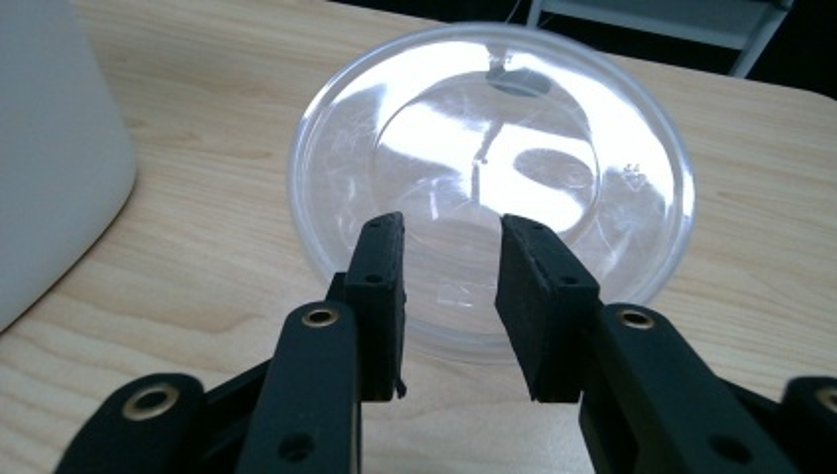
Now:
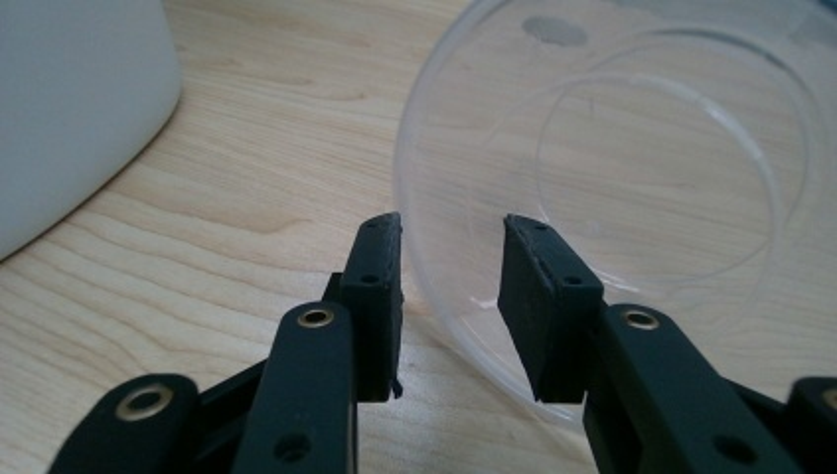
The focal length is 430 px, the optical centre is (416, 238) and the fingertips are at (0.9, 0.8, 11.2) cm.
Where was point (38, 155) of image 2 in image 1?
out of view
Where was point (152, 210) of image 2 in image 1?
[101, 313]
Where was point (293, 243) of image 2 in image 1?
[243, 344]
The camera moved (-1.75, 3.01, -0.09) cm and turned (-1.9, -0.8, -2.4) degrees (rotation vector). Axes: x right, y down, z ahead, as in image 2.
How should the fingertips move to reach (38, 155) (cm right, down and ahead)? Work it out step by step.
In image 1: out of view, so can't triangulate
Estimated depth ≈ 14.5 cm
Right of the camera ≈ -12.9 cm
Down from the camera ≈ -2.8 cm
From the fingertips = (right, down, depth) - fingertips = (-12.9, -2.8, 14.5) - (0.9, 0.8, 11.2) = (-13.8, -3.6, 3.3) cm
Would the fingertips close on that exact spot? no
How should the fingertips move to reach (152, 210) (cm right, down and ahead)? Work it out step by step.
In image 1: (101, 313)
Lens distortion: small
With the camera's turn undone = (101, 313) rotated by (1.9, 0.8, 2.4) degrees = (109, 285)
Parallax in y = 285 - 210 = 75 px
Pixels from centre = 285 - 238 = 47 px
Depth = (focal length · move down - pixels from centre · move ahead) / parallax = (430 · 3.01 - 47 · (-0.09)) / 75 = (1294.3 - (-4.23)) / 75 = 1298.53 / 75 = 17.3 cm
Right of the camera = (x - centre x) · depth / focal length = (152 - 416) · 17.3 / 430 = -10.6 cm
Down from the camera = (y - centre y) · depth / focal length = (210 - 238) · 17.3 / 430 = -1.1 cm
From the fingertips = (right, down, depth) - fingertips = (-10.6, -1.1, 17.3) - (0.9, 0.8, 11.2) = (-11.5, -1.9, 6.1) cm
Would the fingertips close on that exact spot? no
